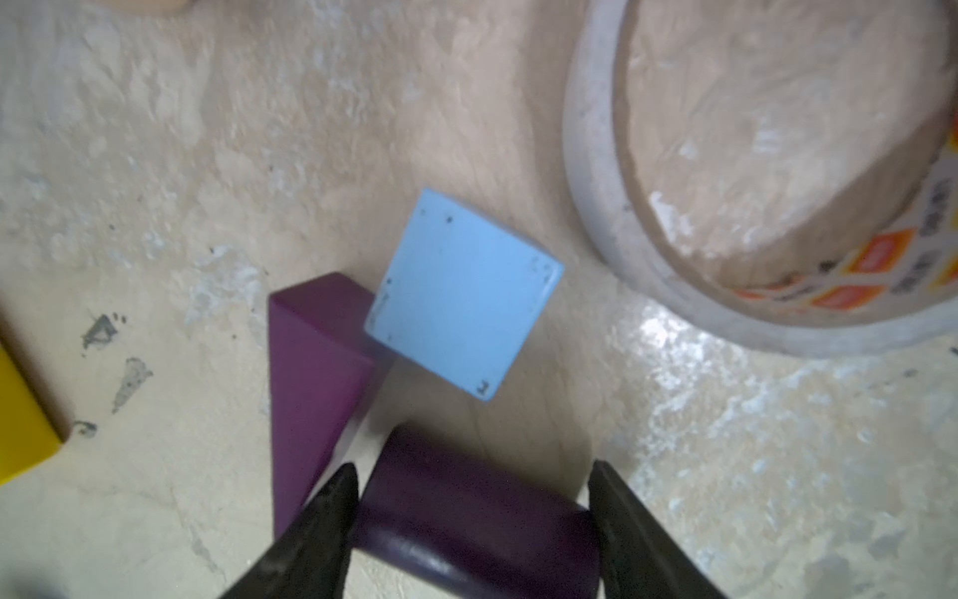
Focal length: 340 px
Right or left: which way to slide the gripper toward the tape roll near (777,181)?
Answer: Right
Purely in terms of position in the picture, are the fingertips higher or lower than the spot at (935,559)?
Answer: Higher
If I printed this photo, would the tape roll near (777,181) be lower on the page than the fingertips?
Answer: No
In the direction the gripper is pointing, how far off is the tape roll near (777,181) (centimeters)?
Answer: Approx. 2.0 centimeters
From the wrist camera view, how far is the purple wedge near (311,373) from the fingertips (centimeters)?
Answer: Approx. 5.5 centimeters
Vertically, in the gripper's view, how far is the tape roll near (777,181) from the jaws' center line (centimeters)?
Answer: 7.5 centimeters up
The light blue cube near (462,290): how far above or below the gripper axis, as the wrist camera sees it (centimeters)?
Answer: 6.0 centimeters up
